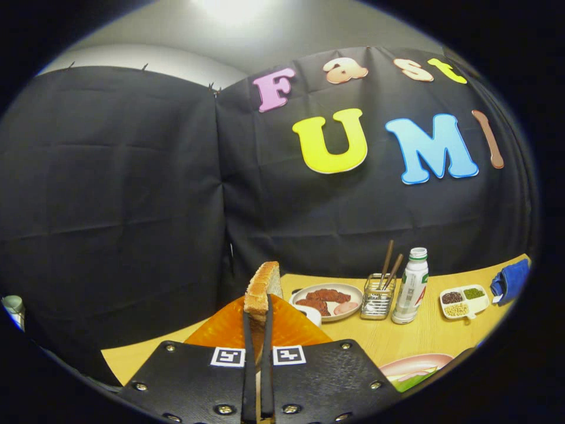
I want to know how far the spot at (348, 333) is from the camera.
33.4 centimetres.

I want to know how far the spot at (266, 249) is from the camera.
92.7 centimetres.

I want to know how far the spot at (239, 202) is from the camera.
100.8 centimetres.

